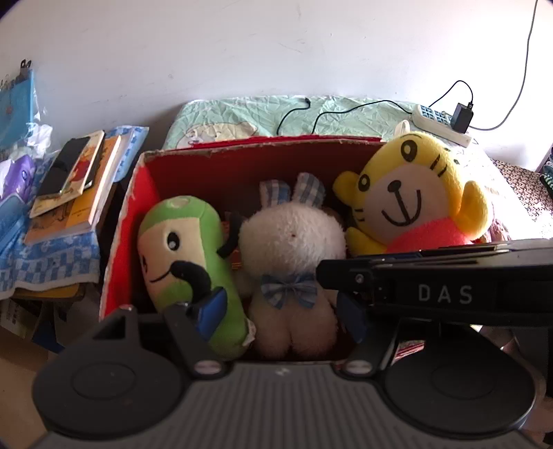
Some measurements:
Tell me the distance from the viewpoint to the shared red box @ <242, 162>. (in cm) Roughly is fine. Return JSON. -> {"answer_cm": 23}
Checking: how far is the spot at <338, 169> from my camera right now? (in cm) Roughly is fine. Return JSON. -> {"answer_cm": 25}
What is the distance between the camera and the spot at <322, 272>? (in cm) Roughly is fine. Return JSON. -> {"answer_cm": 14}
